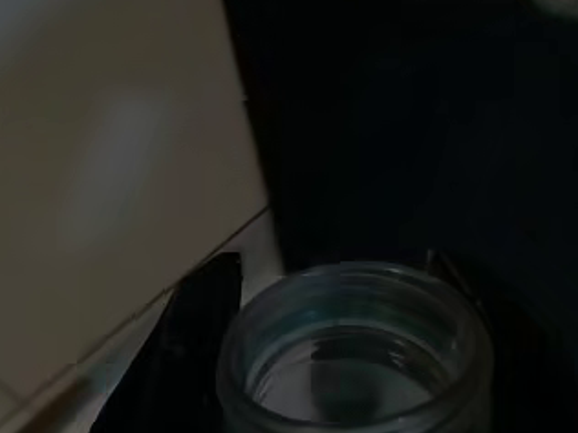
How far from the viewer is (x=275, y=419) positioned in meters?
0.073

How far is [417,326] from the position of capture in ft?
0.284

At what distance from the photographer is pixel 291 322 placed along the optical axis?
89mm

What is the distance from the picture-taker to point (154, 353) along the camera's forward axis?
0.259 feet

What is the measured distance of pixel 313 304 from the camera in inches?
3.51

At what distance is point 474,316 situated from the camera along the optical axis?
0.081 meters

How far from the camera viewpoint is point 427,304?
0.281ft
